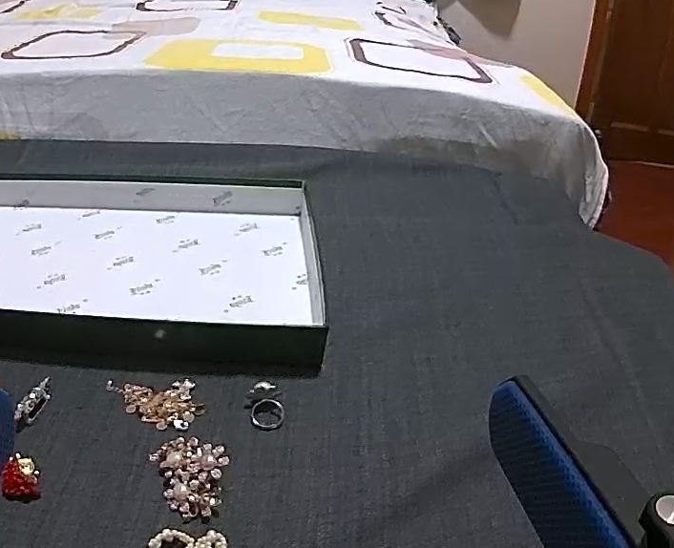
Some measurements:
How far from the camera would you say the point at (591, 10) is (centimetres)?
204.1 cm
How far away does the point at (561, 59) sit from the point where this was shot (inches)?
84.7 in
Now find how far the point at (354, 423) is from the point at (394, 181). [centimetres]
37.7 cm
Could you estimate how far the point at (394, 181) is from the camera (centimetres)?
66.9 cm
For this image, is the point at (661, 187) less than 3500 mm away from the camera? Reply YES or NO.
YES
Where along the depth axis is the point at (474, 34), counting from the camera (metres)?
2.068 m
